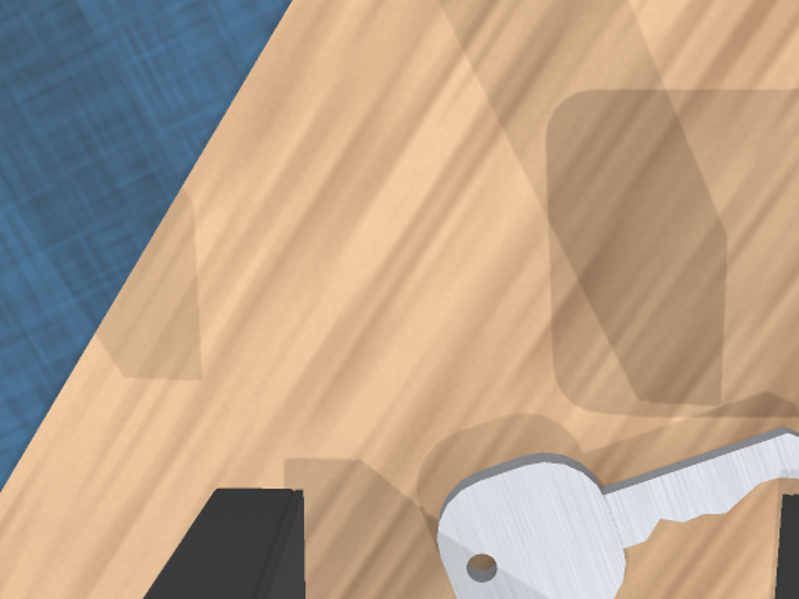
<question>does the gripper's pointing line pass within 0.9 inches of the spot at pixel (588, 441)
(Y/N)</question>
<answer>Y</answer>
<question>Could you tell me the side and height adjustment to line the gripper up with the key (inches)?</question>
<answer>right 0.3 inches, then up 0.0 inches</answer>
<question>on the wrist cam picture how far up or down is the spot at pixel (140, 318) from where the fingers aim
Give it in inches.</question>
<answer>up 1.0 inches</answer>
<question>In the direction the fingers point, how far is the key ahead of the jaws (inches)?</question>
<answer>0.6 inches</answer>
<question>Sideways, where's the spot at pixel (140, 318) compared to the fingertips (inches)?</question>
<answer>left 2.0 inches</answer>
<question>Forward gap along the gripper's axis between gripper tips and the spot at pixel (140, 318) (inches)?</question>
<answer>0.8 inches</answer>
